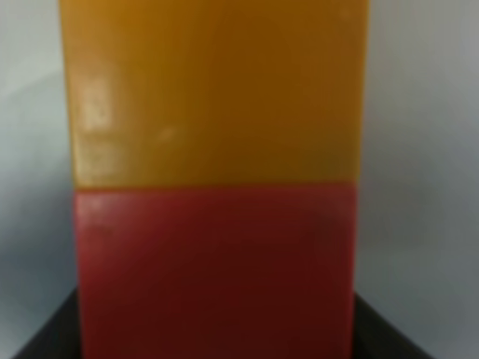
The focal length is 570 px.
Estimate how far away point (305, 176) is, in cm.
8.2
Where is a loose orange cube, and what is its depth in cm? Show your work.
Pixel: (214, 57)
Opposite edges: (73, 160), (359, 160)
Span in pixels = 359 - 73 = 286 px
True span ≈ 4.1 cm
Distance from the camera = focal length · true span / span in pixels = 570 · 4.1 / 286 = 8.2 cm
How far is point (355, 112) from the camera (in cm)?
8.1
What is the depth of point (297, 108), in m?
0.079
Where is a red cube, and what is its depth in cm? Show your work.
Pixel: (216, 282)
Opposite edges: (79, 283), (351, 283)
Span in pixels = 351 - 79 = 272 px
True span ≈ 4.1 cm
Distance from the camera = focal length · true span / span in pixels = 570 · 4.1 / 272 = 8.6 cm
